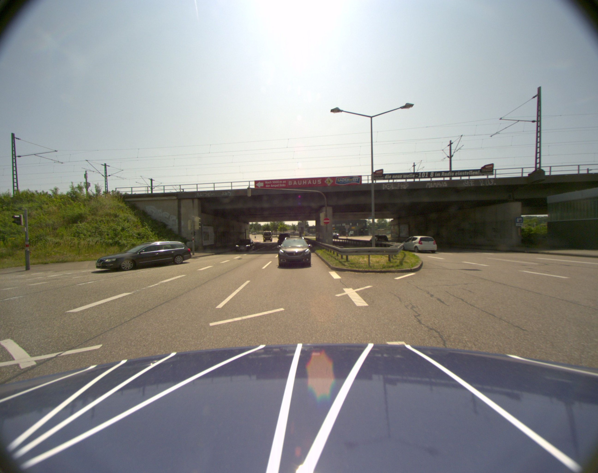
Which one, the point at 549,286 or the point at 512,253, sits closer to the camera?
the point at 549,286

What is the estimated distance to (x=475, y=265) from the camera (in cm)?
1133

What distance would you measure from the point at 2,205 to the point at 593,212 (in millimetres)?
59384

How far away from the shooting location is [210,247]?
1123 inches

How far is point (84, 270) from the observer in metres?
12.7

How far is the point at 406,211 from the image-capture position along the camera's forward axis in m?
34.1

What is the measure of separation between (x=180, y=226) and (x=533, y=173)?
1525 inches

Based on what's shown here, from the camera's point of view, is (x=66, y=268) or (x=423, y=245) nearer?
(x=66, y=268)

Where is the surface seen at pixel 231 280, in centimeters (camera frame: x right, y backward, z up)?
(-271, -826, -165)

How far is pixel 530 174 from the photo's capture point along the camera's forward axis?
2067 centimetres

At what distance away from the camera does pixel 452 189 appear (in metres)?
23.8

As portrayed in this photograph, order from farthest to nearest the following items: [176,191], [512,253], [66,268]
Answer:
[176,191] > [512,253] > [66,268]

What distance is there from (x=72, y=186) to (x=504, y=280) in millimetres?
39313

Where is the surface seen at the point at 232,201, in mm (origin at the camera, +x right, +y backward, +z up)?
(-8573, -26598, 4769)

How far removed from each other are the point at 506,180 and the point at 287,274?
2556cm

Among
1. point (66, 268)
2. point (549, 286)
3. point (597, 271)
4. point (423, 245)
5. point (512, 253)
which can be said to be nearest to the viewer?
point (549, 286)

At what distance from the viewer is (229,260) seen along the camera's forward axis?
1577cm

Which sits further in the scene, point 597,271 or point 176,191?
point 176,191

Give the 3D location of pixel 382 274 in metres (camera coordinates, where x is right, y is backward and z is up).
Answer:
(3.10, -7.93, -1.36)

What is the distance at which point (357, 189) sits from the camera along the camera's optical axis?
22.8 meters

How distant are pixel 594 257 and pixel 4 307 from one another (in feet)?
92.8

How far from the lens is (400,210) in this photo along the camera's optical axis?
110 ft

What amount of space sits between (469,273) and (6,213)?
42.6 m
